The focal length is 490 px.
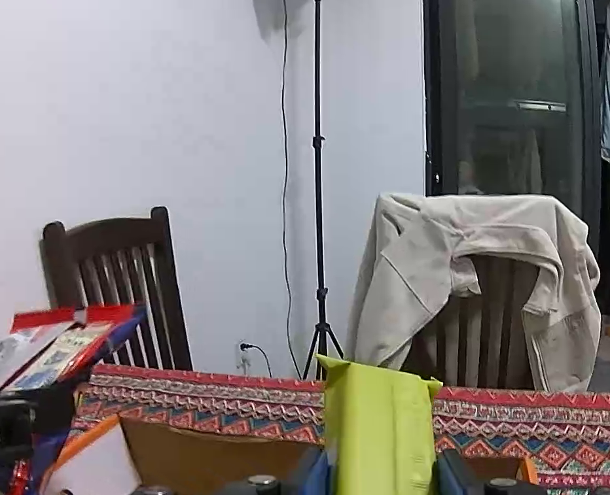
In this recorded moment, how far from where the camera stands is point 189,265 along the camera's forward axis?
1.322 m

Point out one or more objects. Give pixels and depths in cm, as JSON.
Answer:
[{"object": "lime-green snack packet", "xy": [385, 461], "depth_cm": 12.2}, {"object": "open cardboard box", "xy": [199, 452], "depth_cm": 34.6}, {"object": "beige jacket", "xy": [409, 283], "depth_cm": 105.2}]

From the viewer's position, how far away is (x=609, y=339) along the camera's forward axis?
2642mm

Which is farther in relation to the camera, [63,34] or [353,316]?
[353,316]

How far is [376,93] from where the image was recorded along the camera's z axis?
1759 mm

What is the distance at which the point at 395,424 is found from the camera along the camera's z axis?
0.138 meters

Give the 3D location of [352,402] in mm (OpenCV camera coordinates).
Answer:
(14, 48, 146)

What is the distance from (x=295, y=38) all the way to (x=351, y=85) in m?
0.285

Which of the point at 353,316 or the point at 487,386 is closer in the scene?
the point at 487,386

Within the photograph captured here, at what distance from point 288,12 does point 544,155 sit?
113.9cm

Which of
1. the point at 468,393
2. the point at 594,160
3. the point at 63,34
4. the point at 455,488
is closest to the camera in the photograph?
the point at 455,488

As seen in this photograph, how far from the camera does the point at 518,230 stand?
3.223 feet

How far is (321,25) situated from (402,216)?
103.4 cm

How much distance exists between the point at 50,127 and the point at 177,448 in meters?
0.772

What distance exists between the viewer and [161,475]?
363 mm

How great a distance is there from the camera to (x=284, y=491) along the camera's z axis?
0.095 m

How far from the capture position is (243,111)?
1.578m

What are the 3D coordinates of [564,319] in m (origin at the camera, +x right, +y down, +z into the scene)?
(0.559, 0.141, 0.941)
